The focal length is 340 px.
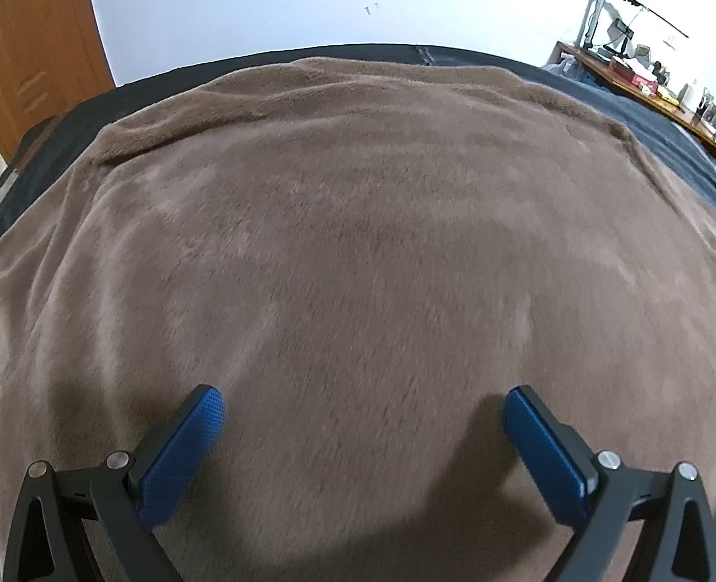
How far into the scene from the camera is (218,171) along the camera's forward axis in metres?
0.17

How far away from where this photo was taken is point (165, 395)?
4.33 inches

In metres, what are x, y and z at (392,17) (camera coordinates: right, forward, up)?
(0.139, 1.013, 1.122)

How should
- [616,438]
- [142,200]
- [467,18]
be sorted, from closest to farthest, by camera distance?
[616,438]
[142,200]
[467,18]

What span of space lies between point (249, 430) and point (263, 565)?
2.03 inches

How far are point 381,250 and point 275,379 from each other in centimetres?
7.3

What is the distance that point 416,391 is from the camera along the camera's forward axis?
118 mm

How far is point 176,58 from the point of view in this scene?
1034mm

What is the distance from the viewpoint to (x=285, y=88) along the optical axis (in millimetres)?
207

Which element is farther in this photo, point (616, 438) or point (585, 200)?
point (585, 200)

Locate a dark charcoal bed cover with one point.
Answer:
(686, 137)

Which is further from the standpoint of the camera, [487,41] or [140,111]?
[487,41]

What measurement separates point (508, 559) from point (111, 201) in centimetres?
27.1

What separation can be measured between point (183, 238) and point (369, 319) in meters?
0.10

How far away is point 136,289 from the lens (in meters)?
0.13

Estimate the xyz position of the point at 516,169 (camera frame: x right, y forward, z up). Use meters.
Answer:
(0.101, 0.185, 0.078)

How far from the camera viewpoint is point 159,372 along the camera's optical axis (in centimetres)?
11.4

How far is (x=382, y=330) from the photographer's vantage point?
130mm
